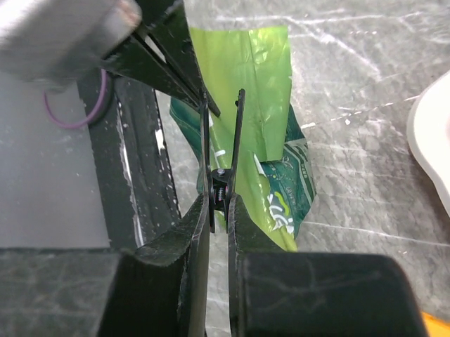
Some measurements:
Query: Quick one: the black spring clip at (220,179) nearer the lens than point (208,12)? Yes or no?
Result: yes
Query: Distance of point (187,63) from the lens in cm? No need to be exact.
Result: ~18 centimeters
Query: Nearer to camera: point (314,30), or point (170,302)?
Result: point (170,302)
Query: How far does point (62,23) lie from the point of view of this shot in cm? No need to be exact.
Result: ~8 centimeters
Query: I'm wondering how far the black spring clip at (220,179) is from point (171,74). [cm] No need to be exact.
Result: ~8 centimeters
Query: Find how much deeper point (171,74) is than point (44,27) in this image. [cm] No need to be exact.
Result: ~10 centimeters
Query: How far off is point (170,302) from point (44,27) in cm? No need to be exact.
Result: ~8 centimeters
